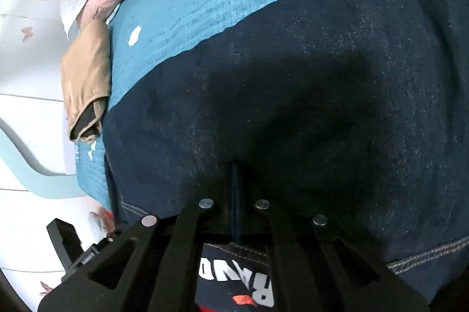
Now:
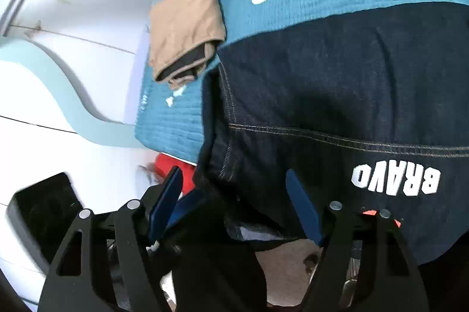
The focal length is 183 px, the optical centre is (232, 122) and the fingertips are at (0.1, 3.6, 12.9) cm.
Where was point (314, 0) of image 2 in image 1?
[172, 31]
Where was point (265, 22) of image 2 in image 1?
[134, 71]
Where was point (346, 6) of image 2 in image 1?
[201, 32]
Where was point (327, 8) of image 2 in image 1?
[181, 42]
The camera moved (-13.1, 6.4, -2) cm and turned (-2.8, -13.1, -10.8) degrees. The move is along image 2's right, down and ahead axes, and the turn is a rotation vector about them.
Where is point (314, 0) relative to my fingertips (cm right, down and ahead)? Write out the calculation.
Same point in image 1: (172, 31)
Lens distortion: too large to triangulate
Depth ≈ 21.1 cm
Right of the camera ≈ 12.4 cm
Down from the camera ≈ -18.7 cm
From the fingertips = (right, down, depth) - fingertips = (12.4, -18.7, 21.1) - (0.1, 3.6, 12.9) = (12.3, -22.3, 8.2) cm
If I closed now, would that point be between the fingertips? no
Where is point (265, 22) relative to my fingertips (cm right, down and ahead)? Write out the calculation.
Same point in image 1: (134, 71)
Lens distortion: too large to triangulate
Depth ≈ 27.9 cm
Right of the camera ≈ 5.6 cm
Down from the camera ≈ -17.4 cm
From the fingertips = (right, down, depth) - fingertips = (5.6, -17.4, 27.9) - (0.1, 3.6, 12.9) = (5.5, -21.0, 15.0) cm
If I closed now, would that point be between the fingertips? no
